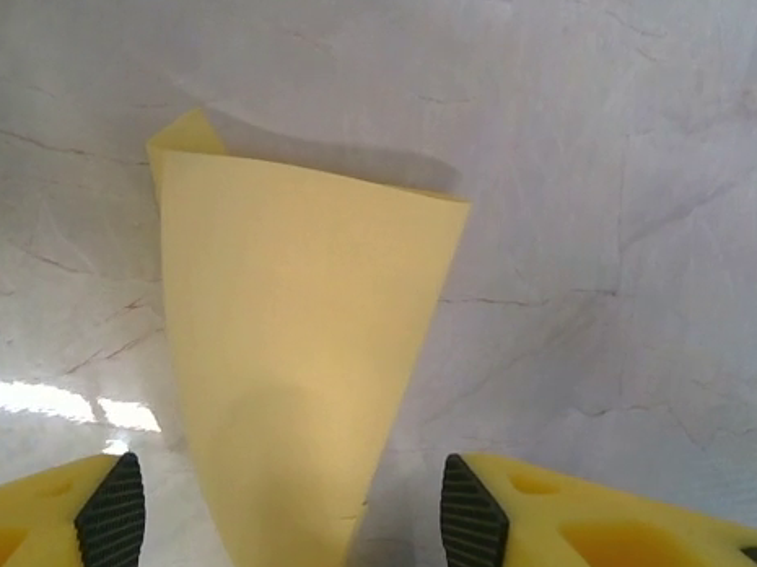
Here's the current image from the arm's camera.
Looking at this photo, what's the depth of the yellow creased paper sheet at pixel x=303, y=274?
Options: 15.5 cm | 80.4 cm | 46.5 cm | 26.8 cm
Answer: 15.5 cm
